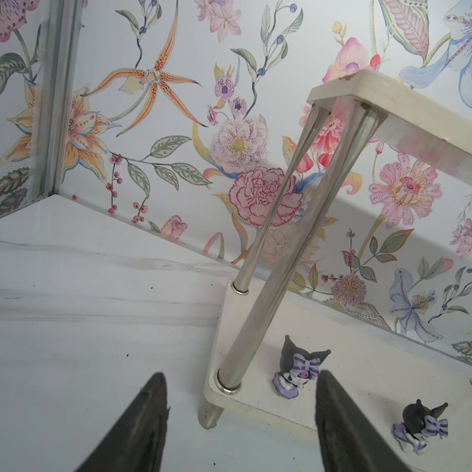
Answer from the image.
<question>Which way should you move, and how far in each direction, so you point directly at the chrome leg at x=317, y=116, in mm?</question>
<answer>right by 94 mm, then up by 59 mm</answer>
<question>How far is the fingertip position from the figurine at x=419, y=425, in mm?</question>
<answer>about 313 mm</answer>
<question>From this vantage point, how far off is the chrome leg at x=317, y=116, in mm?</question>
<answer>about 324 mm</answer>
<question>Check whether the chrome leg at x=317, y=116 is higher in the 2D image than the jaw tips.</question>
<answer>yes</answer>
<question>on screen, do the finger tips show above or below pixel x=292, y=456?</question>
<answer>above</answer>
